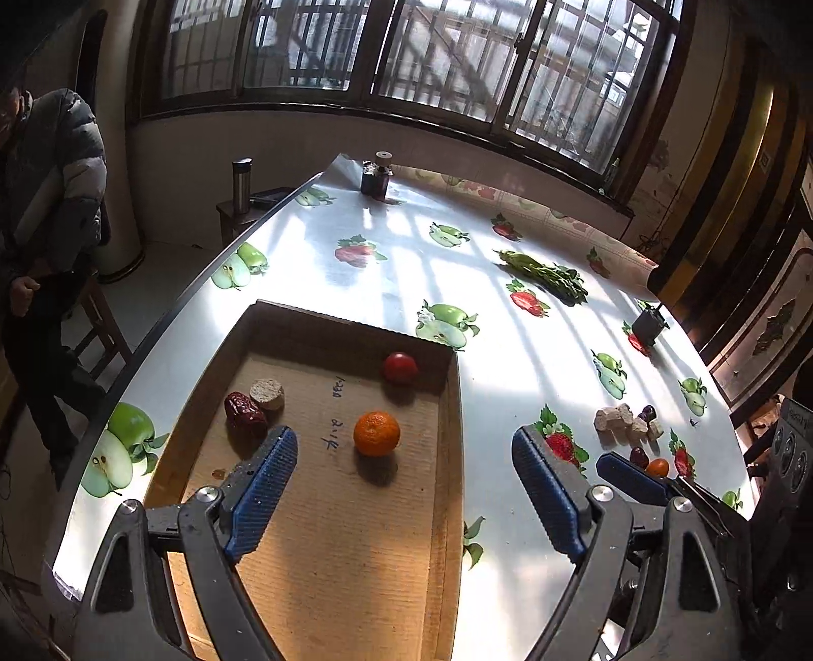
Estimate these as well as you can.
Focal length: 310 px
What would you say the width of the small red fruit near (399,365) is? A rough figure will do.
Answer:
About 32 mm
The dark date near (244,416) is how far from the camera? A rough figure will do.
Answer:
About 210 mm
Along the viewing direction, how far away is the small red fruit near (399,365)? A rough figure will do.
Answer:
About 280 mm
